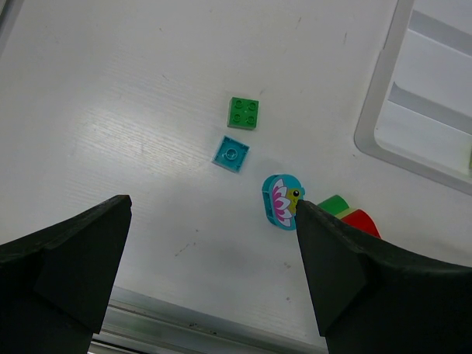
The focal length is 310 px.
**Question:** Do you have the dark green brick in sight? (Y/N)
**Answer:** Y

**Question:** What's the forward offset of the teal brick near 230,153 from the fingertips along the tool axis? No need to be exact.
**Answer:** 15 cm

